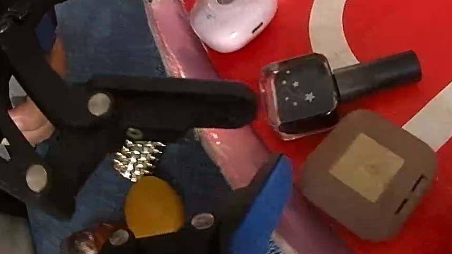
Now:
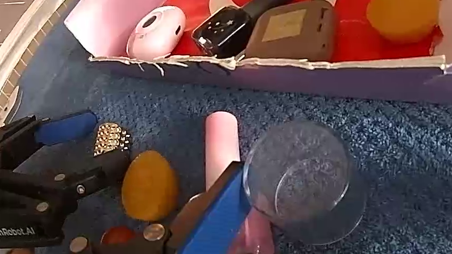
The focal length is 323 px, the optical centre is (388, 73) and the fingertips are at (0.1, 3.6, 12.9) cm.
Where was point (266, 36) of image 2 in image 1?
[338, 167]
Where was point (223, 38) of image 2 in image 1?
[292, 116]
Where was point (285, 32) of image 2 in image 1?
[361, 183]
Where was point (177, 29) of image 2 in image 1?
[257, 26]
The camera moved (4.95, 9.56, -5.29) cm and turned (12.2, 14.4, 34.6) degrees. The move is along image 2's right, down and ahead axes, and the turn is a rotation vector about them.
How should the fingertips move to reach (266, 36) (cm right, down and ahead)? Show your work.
Match in image 1: (338, 167)
Lens distortion: small
With the camera's turn undone = (338, 167) rotated by (-12.2, -14.4, -34.6) degrees = (342, 291)
Disparity in y = 291 - 36 = 255 px
Pixels from centre = 291 - 73 = 218 px
Depth = (focal length * move down - pixels from centre * move ahead) / disparity = (323 * 9.56 - 218 * (-5.29)) / 255 = (3087.88 - (-1153.22)) / 255 = 4241.1 / 255 = 16.6 cm
Right of the camera ≈ -6.6 cm
Down from the camera ≈ -2.0 cm
From the fingertips = (right, down, depth) - fingertips = (-6.6, -2.0, 16.6) - (0.1, 3.6, 12.9) = (-6.7, -5.6, 3.7) cm
Would the fingertips close on that exact spot? no
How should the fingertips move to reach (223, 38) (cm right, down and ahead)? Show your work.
Match in image 1: (292, 116)
Lens distortion: noticeable, but triangulation still works here
With the camera's turn undone = (292, 116) rotated by (-12.2, -14.4, -34.6) degrees = (262, 277)
Disparity in y = 277 - 38 = 239 px
Pixels from centre = 277 - 73 = 204 px
Depth = (focal length * move down - pixels from centre * move ahead) / disparity = (323 * 9.56 - 204 * (-5.29)) / 239 = (3087.88 - (-1079.16)) / 239 = 4167.04 / 239 = 17.4 cm
Right of the camera ≈ -9.8 cm
Down from the camera ≈ -2.1 cm
From the fingertips = (right, down, depth) - fingertips = (-9.8, -2.1, 17.4) - (0.1, 3.6, 12.9) = (-9.9, -5.7, 4.5) cm
Would the fingertips close on that exact spot? no
